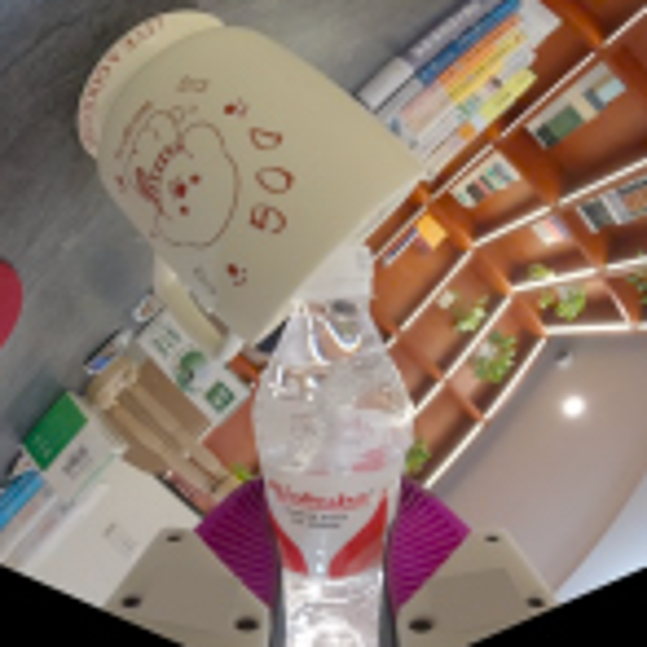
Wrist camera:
**Question:** Taking the spot at (19, 411) as the reference, how far behind it is the spot at (459, 94) in depth, in m? Number only.
**Answer:** 0.104

**Question:** what is distance of the spot at (600, 525) to the camera
Give it in m. Number only.
**Answer:** 1.199

**Question:** the camera and the spot at (72, 204) less than 0.11 metres apart?
**Answer:** Nope

**Question:** Distance of the spot at (367, 169) from the lens, in m? Number only.
**Answer:** 0.091

**Question:** Find the depth of the spot at (19, 424). Give it in m. Number only.
**Answer:** 0.248

**Question:** Checking: how far is the spot at (33, 217) from my camera right now, in m? Number only.
**Answer:** 0.128

